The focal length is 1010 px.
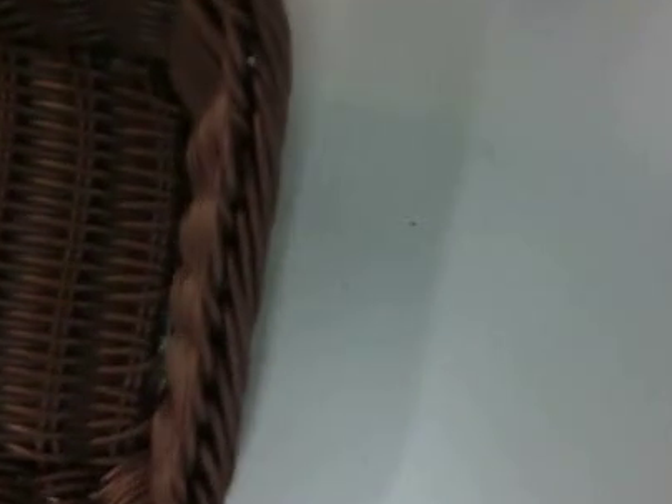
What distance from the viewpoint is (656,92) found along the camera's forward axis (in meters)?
0.30

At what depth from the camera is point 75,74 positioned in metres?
0.30

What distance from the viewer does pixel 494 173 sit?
30.5cm

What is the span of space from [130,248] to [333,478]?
9.2 centimetres

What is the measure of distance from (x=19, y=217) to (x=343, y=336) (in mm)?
102

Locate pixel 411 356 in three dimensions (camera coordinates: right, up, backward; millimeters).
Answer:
(23, -32, -306)

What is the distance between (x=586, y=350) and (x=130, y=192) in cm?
14.3

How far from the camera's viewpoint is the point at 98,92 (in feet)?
0.98

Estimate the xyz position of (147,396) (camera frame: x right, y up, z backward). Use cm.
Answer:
(-5.5, -4.3, -29.6)

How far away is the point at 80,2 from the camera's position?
27.6 cm

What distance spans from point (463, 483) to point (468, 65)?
126 millimetres

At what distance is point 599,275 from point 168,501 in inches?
5.63

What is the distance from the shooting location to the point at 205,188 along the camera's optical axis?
10.32 inches

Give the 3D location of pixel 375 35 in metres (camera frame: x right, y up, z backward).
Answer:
(0.012, 0.064, -0.307)

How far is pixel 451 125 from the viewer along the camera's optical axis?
0.31m

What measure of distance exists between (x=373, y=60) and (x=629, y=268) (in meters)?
0.10

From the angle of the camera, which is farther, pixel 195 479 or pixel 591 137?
pixel 591 137

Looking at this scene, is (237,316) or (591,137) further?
(591,137)

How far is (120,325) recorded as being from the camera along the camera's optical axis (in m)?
0.30

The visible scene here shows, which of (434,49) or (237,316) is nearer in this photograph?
(237,316)

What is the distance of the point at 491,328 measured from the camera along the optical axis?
30.5 centimetres
